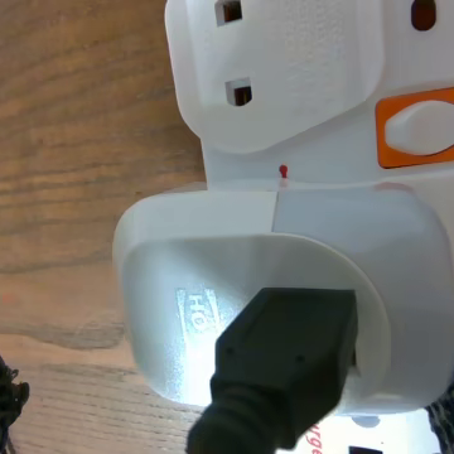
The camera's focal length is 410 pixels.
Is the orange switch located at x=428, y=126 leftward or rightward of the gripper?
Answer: right
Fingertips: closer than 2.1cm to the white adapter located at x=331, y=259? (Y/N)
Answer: N
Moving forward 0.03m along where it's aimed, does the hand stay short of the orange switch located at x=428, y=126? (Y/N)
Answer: N
